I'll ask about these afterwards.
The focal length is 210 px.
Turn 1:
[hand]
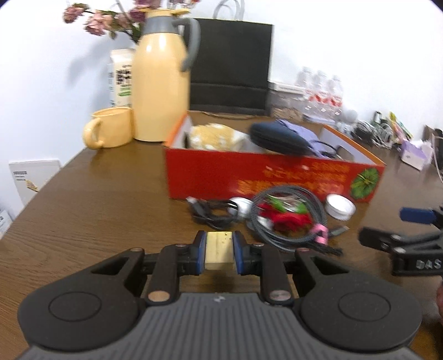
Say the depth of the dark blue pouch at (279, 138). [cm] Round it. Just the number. 21
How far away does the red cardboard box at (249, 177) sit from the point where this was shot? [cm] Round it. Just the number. 25
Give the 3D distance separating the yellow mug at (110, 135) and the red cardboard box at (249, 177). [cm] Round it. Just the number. 33
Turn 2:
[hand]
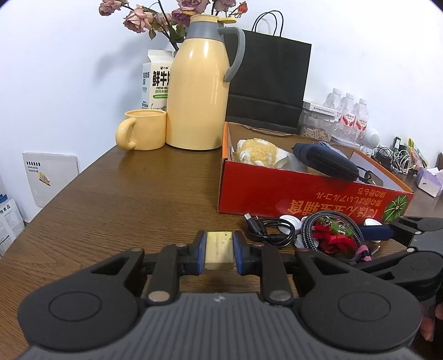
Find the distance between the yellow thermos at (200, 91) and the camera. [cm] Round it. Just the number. 39
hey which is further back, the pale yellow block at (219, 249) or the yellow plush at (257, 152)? yellow plush
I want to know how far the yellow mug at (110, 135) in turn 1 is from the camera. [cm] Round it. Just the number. 40
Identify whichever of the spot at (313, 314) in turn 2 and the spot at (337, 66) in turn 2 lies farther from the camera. spot at (337, 66) in turn 2
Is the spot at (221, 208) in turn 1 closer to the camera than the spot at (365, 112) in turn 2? Yes
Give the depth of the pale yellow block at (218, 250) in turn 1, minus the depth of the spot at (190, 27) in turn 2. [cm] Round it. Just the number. -23
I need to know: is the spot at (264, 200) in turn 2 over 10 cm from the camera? Yes
